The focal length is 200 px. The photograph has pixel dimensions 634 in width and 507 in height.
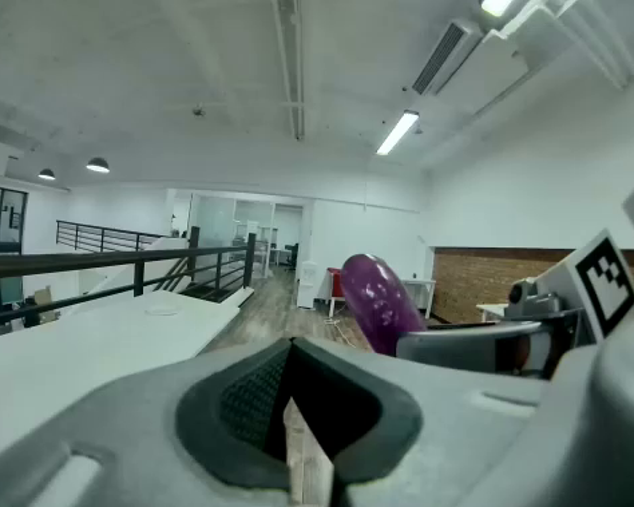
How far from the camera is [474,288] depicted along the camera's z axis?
119.95 inches

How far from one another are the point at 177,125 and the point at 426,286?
6.654 m

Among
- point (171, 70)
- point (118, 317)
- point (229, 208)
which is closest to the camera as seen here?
point (118, 317)

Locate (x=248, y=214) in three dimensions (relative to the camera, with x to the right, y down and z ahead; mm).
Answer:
(-2157, -1224, 6020)

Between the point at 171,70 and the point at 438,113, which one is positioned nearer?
the point at 171,70

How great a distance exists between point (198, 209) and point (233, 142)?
9.546 feet

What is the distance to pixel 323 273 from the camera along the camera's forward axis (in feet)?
13.889

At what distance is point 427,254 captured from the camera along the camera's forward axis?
4.303m

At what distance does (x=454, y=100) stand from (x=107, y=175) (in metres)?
7.774

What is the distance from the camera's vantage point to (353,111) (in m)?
3.003

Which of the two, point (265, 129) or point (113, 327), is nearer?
point (113, 327)

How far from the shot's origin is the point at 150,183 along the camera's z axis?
3795mm

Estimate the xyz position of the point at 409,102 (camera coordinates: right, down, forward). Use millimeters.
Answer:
(1465, -2239, 2499)

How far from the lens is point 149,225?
4203mm

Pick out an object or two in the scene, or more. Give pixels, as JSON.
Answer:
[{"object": "eggplant", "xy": [379, 298]}]

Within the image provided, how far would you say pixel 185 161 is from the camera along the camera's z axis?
3801 millimetres

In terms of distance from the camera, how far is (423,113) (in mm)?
2645

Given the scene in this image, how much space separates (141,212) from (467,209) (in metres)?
7.475
